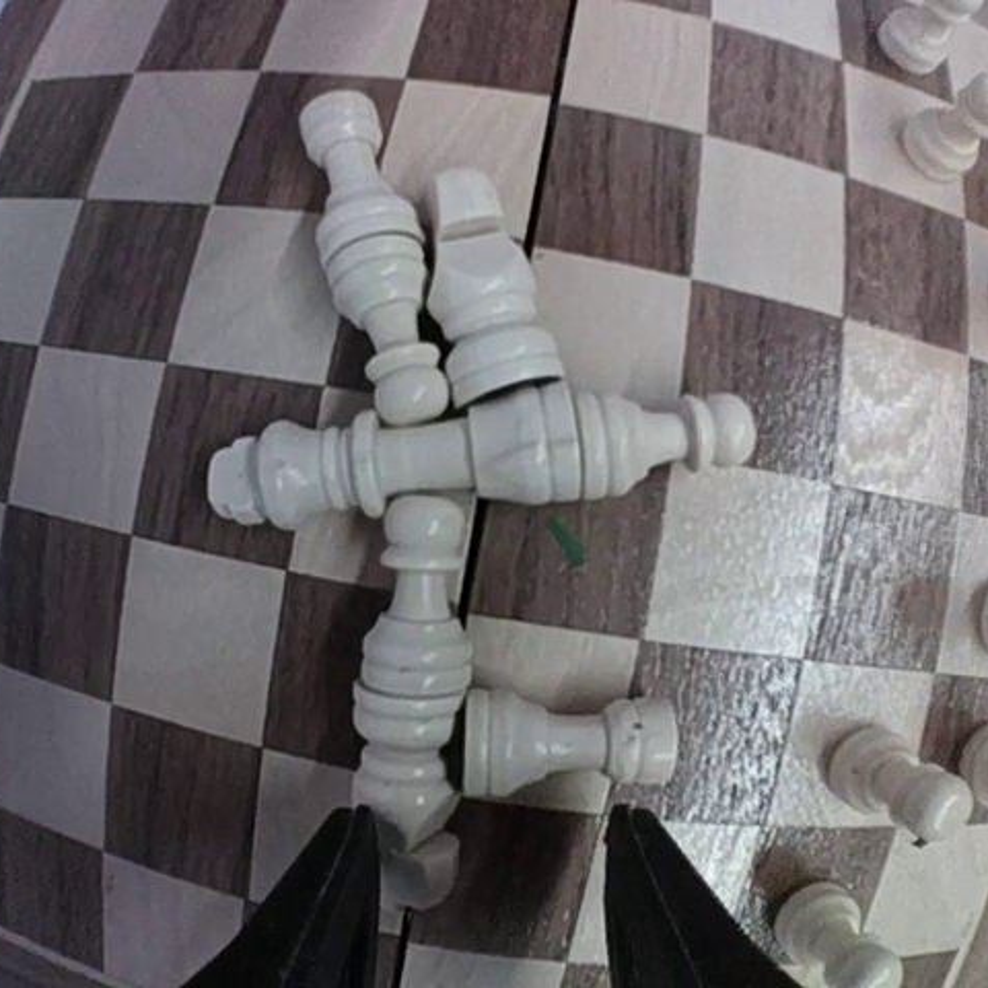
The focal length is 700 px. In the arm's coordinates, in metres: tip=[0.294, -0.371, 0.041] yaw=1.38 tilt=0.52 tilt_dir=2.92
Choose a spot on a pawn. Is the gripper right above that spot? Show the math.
Pawn: pixel (941, 138)
Spot straight below the gripper: (491, 806)
Offset right in the image ≈ 0.089 m
Offset up in the image ≈ 0.121 m
Image right, in the arm's axes = (cos(yaw), sin(yaw)) = (cos(1.38), sin(1.38)) = (0.190, 0.982)
Image up, in the arm's axes = (-sin(yaw), cos(yaw)) = (-0.982, 0.190)
Move = offset right × image right + offset up × image up = 0.089 × (0.190, 0.982) + 0.121 × (-0.982, 0.190) = (-0.102, 0.110) m
Target = tip + move = (0.294, -0.371) + (-0.102, 0.110) = (0.192, -0.261) m
Length of the move = √((-0.102)² + 0.110²) = 0.150 m
Lined up (within 0.02 m)? 0.150 ≥ 0.02, so no
